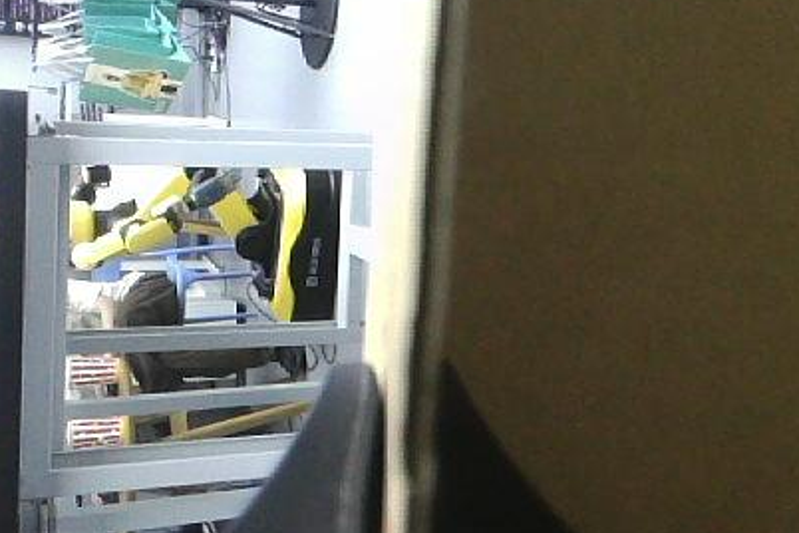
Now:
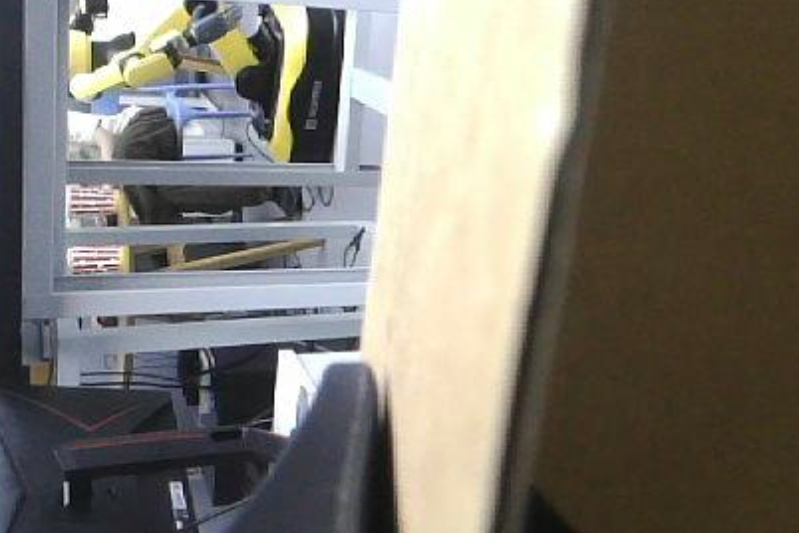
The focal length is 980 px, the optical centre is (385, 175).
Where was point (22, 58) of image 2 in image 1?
[23, 231]
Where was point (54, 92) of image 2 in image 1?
[55, 262]
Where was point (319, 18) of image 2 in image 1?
[316, 179]
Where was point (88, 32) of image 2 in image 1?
[90, 202]
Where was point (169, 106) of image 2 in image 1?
[171, 270]
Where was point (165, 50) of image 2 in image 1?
[166, 215]
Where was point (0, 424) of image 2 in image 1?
out of view
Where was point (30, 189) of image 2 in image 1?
[30, 362]
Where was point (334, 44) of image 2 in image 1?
[332, 202]
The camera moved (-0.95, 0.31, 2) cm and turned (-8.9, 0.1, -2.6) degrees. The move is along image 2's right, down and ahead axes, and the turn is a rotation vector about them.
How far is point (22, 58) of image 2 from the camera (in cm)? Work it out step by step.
Match in image 1: (23, 231)
Lens distortion: small
With the camera's turn undone = (23, 231) rotated by (8.9, -0.1, 2.6) degrees = (21, 62)
Parallax in y = 62 - 58 = 4 px, too small to triangulate
Estimated depth: about 144.7 cm
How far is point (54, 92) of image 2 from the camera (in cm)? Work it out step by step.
Match in image 1: (55, 262)
Lens distortion: small
With the camera's turn undone = (55, 262) rotated by (8.9, -0.1, 2.6) degrees = (53, 94)
Parallax in y = 94 - 92 = 2 px, too small to triangulate
Estimated depth: about 148.5 cm
